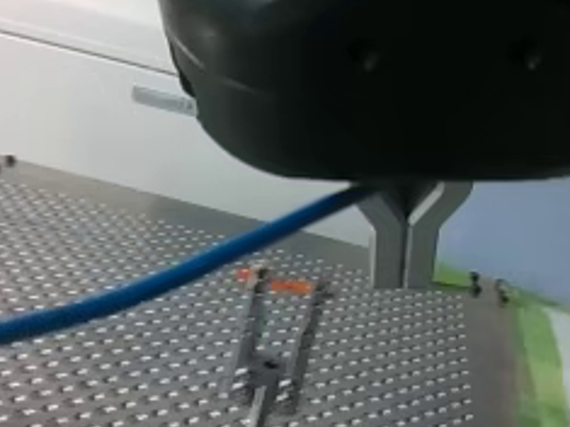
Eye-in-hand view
**Question:** is the spot at pixel (32, 93) more distant from the lens than the spot at pixel (95, 406)
(yes/no)
**Answer:** Yes.

**Question:** Please report the distance between the lens and the spot at pixel (255, 377).
**Answer:** 0.306 m.

**Question:** Depth of the spot at pixel (107, 416) from the viewer?
**Answer:** 0.449 m.

